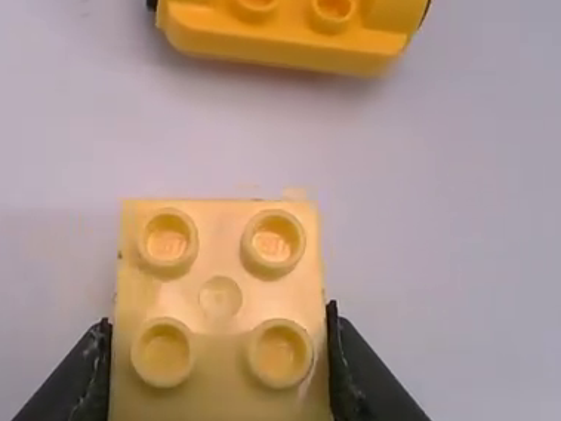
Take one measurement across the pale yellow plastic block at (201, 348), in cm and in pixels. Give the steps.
Actual size ≈ 3.2 cm
Edge pixels: (113, 348), (326, 348)
Size in the image = 326 − 113 = 213 px
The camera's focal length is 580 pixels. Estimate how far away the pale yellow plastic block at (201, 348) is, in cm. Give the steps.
Depth = focal length × actual size ÷ size in the image = 580 × 3.2 ÷ 213 = 8.7 cm
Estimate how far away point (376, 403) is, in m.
0.07
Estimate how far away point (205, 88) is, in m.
0.14
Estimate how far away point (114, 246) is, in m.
0.12
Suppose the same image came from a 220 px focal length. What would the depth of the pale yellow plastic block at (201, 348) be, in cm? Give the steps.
Depth = focal length × actual size ÷ size in the image = 220 × 3.2 ÷ 213 = 3.3 cm
